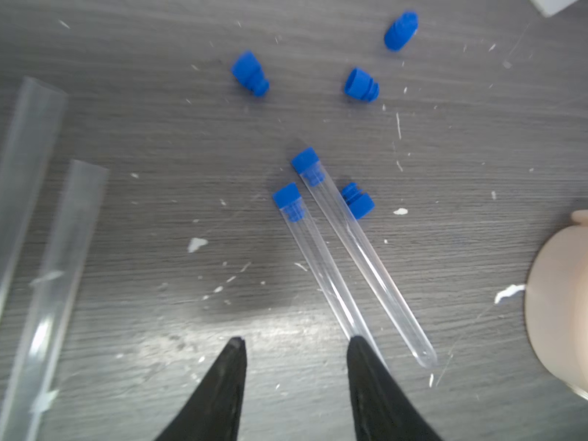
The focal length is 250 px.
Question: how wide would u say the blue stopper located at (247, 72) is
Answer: Around 1.5 centimetres

